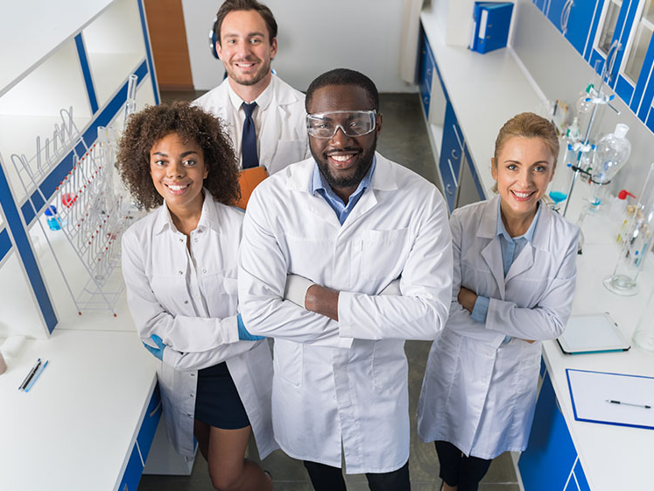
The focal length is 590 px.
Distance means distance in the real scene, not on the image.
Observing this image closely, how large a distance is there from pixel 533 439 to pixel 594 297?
59cm

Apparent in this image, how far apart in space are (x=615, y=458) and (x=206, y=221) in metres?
1.41

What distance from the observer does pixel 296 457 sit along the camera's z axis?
2013mm

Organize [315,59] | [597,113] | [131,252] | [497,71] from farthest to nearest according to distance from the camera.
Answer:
[315,59] → [497,71] → [597,113] → [131,252]

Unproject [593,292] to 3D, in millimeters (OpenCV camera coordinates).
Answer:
(1044, 184, 2274)

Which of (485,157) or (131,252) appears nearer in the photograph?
(131,252)

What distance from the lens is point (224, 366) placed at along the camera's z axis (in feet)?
6.86

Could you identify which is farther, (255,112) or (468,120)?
(468,120)

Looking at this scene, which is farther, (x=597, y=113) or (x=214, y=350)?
(x=597, y=113)

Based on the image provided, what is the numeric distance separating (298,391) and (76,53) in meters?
1.73

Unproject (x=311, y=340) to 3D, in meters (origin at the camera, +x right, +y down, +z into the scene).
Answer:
(-0.04, 0.27, 1.70)

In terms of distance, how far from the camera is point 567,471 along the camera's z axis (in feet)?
6.08

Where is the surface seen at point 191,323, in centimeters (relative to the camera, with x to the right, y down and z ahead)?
(-44, 25, 193)

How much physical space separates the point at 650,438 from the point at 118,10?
3143 millimetres

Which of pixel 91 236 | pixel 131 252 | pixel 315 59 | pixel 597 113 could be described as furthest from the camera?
pixel 315 59

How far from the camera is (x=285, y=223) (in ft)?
5.44

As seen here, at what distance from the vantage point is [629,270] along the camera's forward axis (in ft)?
7.73

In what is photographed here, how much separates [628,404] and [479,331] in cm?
52

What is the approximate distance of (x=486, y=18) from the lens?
14.6ft

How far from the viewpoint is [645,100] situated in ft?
8.03

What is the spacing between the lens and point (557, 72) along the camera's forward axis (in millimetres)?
3612

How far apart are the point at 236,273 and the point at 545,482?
1332 mm

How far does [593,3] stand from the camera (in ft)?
9.65
